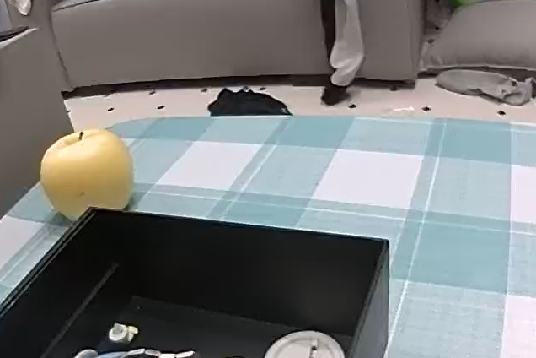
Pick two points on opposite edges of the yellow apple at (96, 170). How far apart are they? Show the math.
True size ~ 7.5 cm
Edges: (38, 183), (133, 163)
Size in pixels = sqrt((133 - 38)**2 + (183 - 163)**2) = 97 px
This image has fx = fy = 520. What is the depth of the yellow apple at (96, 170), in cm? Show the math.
Depth = focal length * true size / size in pixels = 520 * 7.5 / 97 = 40.2 cm
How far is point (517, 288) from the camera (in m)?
0.277
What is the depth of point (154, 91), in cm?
160.7
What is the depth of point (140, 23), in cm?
144.3
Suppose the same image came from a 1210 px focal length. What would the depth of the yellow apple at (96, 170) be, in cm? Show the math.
Depth = focal length * true size / size in pixels = 1210 * 7.5 / 97 = 93.6 cm
